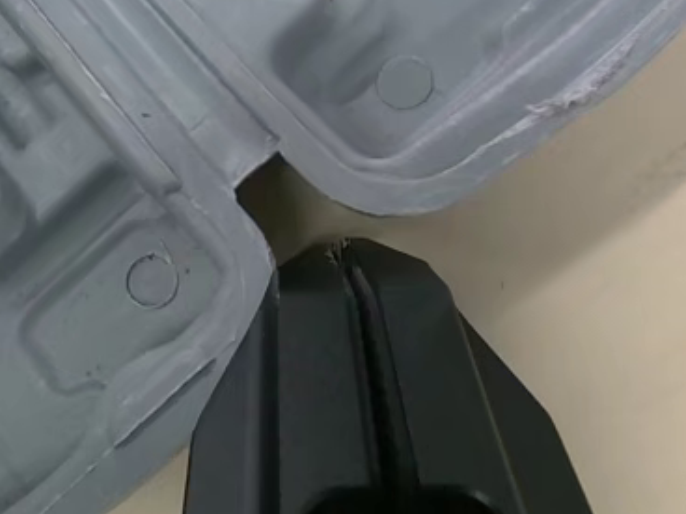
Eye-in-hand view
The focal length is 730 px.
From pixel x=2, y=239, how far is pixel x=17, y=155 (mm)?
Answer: 12mm
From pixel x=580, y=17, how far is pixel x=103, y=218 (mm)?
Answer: 66mm
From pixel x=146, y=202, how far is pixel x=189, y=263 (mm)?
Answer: 10mm
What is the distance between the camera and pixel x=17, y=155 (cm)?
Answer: 9.7cm
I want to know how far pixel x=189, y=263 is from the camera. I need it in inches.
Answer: 3.8in
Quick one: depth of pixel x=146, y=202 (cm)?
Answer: 9.6cm
